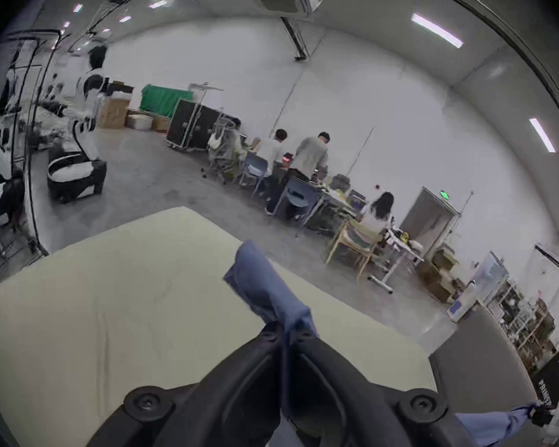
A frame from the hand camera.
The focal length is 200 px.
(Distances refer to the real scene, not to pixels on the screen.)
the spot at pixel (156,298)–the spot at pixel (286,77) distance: 642 centimeters
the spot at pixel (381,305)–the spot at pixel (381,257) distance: 149 centimeters
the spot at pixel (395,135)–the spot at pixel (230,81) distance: 540 centimeters
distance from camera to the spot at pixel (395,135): 446 centimeters
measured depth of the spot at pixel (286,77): 492 centimeters
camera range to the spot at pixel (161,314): 54 centimeters
